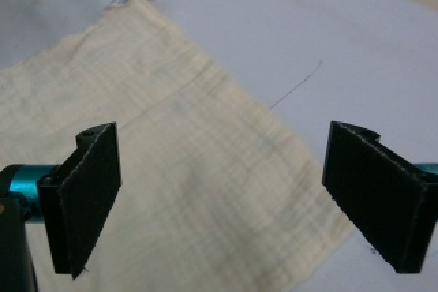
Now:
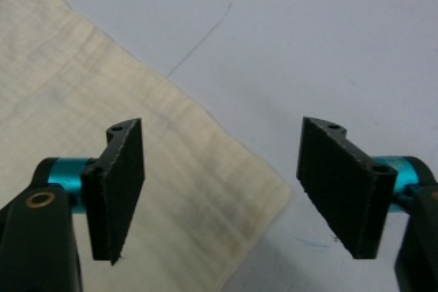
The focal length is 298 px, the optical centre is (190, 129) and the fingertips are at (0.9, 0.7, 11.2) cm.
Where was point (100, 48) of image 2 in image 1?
[216, 77]
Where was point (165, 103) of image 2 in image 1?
[271, 130]
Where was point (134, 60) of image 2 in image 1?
[245, 92]
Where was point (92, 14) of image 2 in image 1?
[205, 48]
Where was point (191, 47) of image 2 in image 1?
[291, 89]
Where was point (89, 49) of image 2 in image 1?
[206, 77]
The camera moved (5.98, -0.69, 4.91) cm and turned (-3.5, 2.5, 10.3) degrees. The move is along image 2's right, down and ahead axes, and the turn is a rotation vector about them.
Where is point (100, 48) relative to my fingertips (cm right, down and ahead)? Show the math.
Same point in image 1: (216, 77)
Lens distortion: small
With the camera's turn undone = (216, 77) rotated by (3.5, -2.5, -10.3) degrees = (192, 56)
Shift in x = 192 − 100 = 92 px
Pixels from centre = 192 − 190 = 2 px
Depth = (focal length × move right − pixels from centre × move ahead) ÷ shift = (298 × 5.98 − 2 × 4.91) ÷ 92 = (1782.04 − 9.82) ÷ 92 = 1772.22 ÷ 92 = 19.3 cm
Right of the camera = (x − centre x) × depth ÷ focal length = (100 − 190) × 19.3 ÷ 298 = -5.8 cm
Down from the camera = (y − centre y) × depth ÷ focal length = (48 − 129) × 19.3 ÷ 298 = -5.2 cm
Offset = (right, down, depth) − fingertips = (-5.8, -5.2, 19.3) − (0.9, 0.7, 11.2) = (-6.7, -5.9, 8.1) cm
Is that point where the fingertips would close? no
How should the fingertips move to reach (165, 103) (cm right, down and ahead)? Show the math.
Same point in image 1: (271, 130)
Lens distortion: small
With the camera's turn undone = (271, 130) rotated by (3.5, -2.5, -10.3) degrees = (255, 99)
Shift in x = 255 − 165 = 90 px
Pixels from centre = 255 − 190 = 65 px
Depth = (focal length × move right − pixels from centre × move ahead) ÷ shift = (298 × 5.98 − 65 × 4.91) ÷ 90 = (1782.04 − 319.15) ÷ 90 = 1462.89 ÷ 90 = 16.3 cm
Right of the camera = (x − centre x) × depth ÷ focal length = (165 − 190) × 16.3 ÷ 298 = -1.4 cm
Down from the camera = (y − centre y) × depth ÷ focal length = (103 − 129) × 16.3 ÷ 298 = -1.4 cm
Offset = (right, down, depth) − fingertips = (-1.4, -1.4, 16.3) − (0.9, 0.7, 11.2) = (-2.3, -2.1, 5.1) cm
Is that point where the fingertips would close? no
